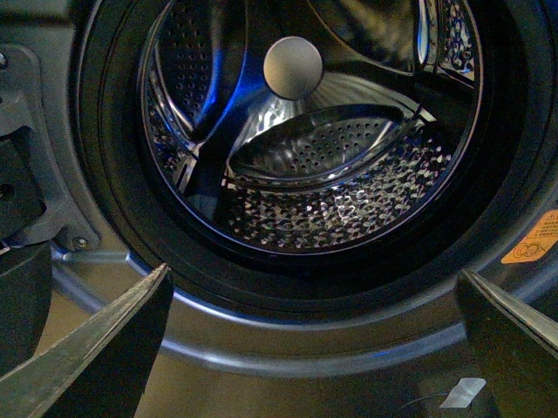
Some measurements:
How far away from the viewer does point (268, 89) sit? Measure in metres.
0.712 m

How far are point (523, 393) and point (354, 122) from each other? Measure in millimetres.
665 mm

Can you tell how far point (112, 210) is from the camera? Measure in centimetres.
26.7 cm

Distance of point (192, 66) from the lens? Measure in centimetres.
60.6 cm

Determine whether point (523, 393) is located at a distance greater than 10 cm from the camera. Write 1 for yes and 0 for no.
0

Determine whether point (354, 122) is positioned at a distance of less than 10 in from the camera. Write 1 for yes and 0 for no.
0

